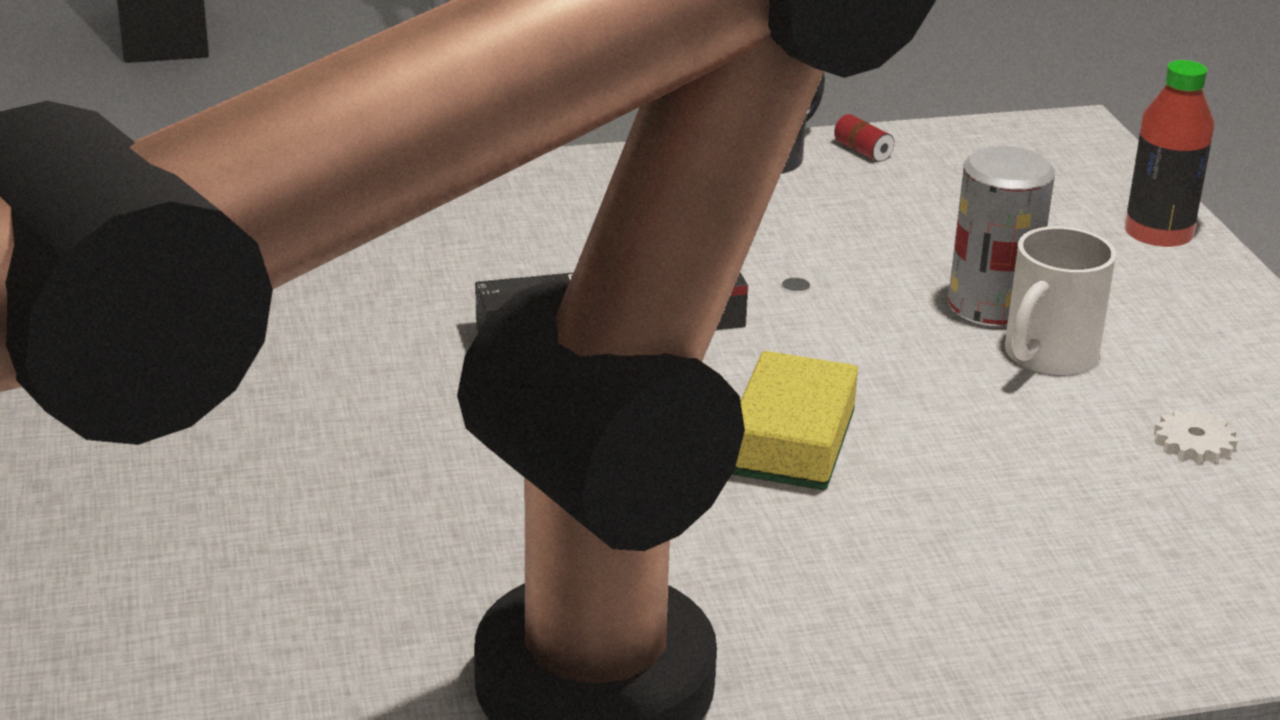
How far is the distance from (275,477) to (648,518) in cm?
38.0

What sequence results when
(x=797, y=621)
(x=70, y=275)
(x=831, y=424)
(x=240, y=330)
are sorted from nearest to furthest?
(x=70, y=275)
(x=240, y=330)
(x=797, y=621)
(x=831, y=424)

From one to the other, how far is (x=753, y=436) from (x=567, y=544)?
0.288 metres

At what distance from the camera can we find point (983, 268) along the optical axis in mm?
1507

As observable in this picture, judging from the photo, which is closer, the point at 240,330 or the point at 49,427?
the point at 240,330

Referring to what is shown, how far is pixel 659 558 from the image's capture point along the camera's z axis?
110.1cm

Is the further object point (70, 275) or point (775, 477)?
point (775, 477)

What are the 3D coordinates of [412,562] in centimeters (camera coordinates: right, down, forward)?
(-14.0, 12.5, 126.8)

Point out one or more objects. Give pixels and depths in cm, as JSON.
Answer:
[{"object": "bottle", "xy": [1171, 160], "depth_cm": 161.2}, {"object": "battery", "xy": [864, 137], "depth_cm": 176.6}]

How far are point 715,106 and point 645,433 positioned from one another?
6.49 inches

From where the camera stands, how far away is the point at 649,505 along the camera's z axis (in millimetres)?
1047

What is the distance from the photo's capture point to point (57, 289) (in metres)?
0.768

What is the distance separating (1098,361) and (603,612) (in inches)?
21.60

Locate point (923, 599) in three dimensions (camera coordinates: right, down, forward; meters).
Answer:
(0.172, 0.146, 1.249)

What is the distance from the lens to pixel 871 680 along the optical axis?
118.3 cm

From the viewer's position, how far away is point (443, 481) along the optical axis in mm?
1344

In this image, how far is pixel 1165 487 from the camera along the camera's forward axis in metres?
1.358

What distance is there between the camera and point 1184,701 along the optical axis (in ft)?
3.852
